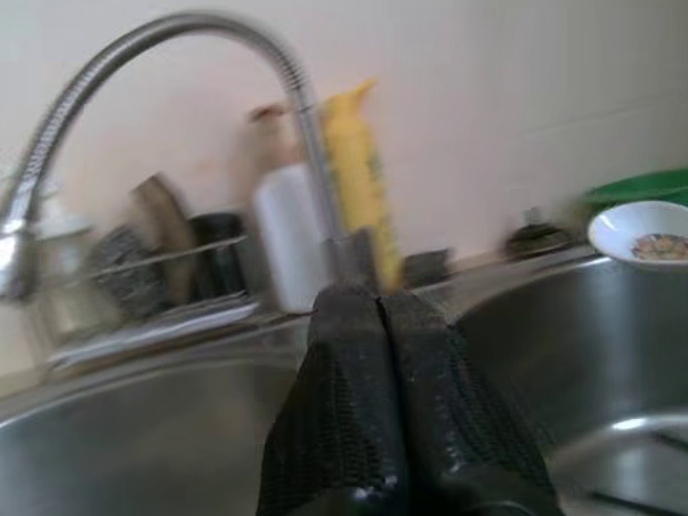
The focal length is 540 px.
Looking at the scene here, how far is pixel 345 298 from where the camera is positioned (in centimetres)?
8.8

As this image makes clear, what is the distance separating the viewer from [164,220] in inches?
17.86

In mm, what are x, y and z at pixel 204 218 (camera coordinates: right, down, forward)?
(-126, -35, 488)

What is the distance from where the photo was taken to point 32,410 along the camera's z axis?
42.3 centimetres

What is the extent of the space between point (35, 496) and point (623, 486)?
444mm

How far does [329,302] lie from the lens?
0.285 feet

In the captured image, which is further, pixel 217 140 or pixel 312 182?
pixel 217 140

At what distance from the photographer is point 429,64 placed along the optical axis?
522mm

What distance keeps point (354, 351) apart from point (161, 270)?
1.385 ft

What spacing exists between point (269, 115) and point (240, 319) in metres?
0.181

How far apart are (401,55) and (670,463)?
1.371 feet

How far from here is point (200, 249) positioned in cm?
45.7

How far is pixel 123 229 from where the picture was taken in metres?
0.464

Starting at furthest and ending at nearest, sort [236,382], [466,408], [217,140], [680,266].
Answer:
1. [217,140]
2. [236,382]
3. [680,266]
4. [466,408]

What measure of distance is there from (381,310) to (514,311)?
387 mm

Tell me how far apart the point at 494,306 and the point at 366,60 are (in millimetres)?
258

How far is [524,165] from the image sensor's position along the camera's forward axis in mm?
552

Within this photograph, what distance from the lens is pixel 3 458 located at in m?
0.405

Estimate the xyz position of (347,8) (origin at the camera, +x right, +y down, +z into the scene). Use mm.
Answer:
(4, -234, 505)

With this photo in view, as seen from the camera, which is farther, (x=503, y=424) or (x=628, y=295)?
(x=628, y=295)

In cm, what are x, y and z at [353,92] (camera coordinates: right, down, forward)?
(0.8, -15.3, 49.9)

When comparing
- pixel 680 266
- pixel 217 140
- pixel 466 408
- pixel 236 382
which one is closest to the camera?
pixel 466 408

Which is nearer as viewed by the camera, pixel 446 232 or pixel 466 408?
pixel 466 408
